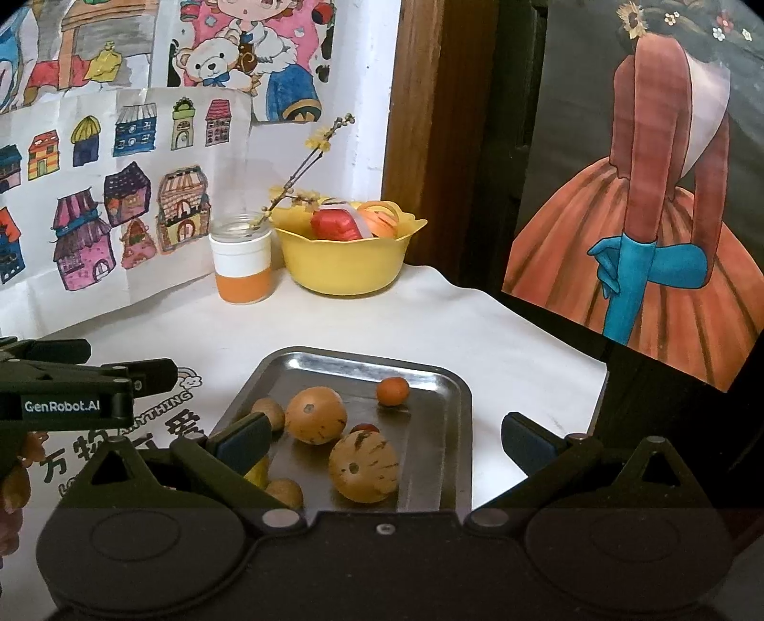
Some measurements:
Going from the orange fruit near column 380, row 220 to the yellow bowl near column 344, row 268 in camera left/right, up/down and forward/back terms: 4.4cm to the left, 8.2cm down and 6.3cm back.
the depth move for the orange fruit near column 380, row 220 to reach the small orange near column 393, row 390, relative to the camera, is closer
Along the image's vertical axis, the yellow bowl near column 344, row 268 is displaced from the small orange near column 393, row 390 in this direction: up.
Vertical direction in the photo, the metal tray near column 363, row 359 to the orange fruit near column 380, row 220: up.
